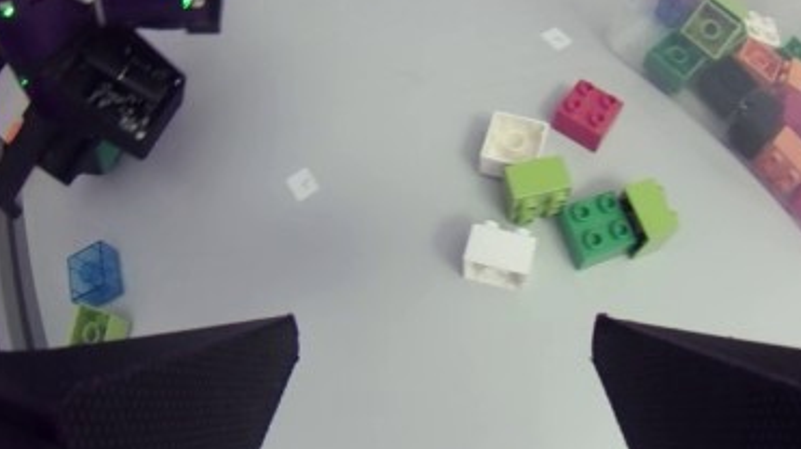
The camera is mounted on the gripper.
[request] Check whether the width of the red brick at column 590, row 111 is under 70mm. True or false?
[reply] True
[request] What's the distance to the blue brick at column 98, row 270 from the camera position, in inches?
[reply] 9.5in
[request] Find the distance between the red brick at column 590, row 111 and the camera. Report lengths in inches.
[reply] 11.0in
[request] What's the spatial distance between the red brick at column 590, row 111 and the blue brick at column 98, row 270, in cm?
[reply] 31.4cm
